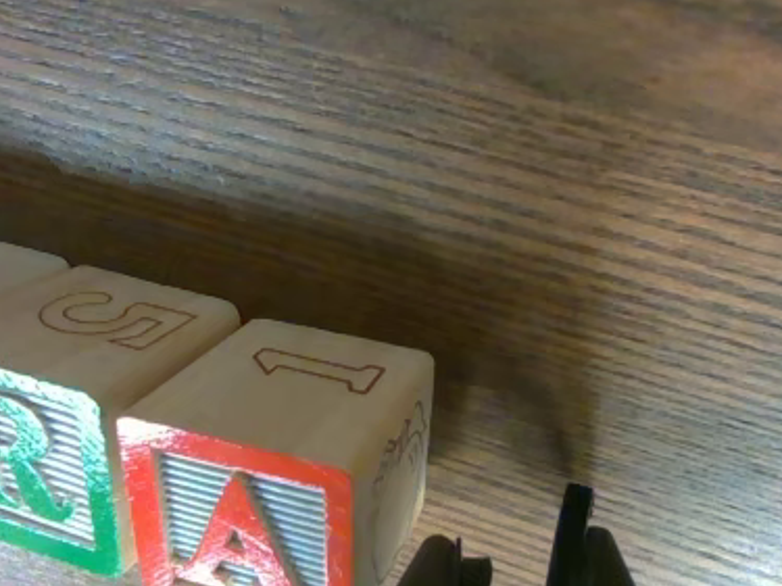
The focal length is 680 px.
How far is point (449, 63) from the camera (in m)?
0.083
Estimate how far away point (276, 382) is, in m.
0.089
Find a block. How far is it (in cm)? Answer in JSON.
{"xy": [274, 443], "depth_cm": 7.8}
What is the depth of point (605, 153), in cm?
8.3
